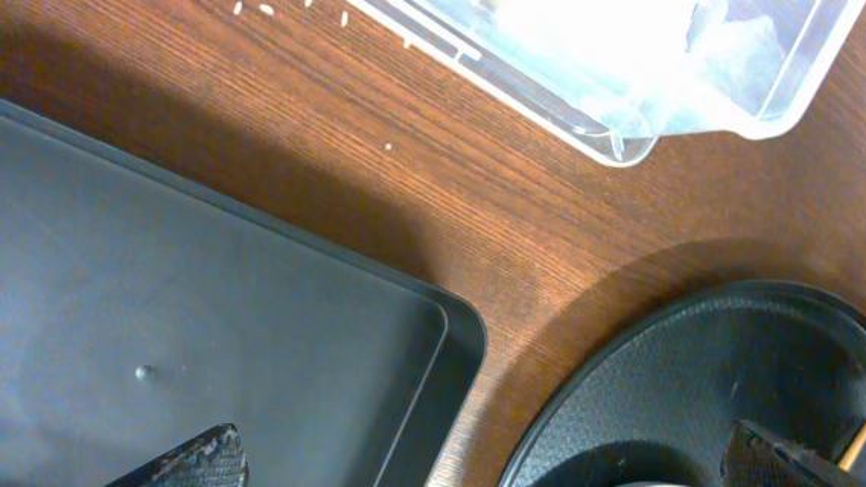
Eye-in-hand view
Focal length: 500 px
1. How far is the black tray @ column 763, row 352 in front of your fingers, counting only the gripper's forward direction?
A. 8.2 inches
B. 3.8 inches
A
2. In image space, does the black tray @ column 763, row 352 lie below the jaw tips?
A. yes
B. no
B
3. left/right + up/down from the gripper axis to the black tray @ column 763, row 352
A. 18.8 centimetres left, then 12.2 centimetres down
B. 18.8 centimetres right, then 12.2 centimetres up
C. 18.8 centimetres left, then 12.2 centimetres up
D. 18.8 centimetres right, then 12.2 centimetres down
D
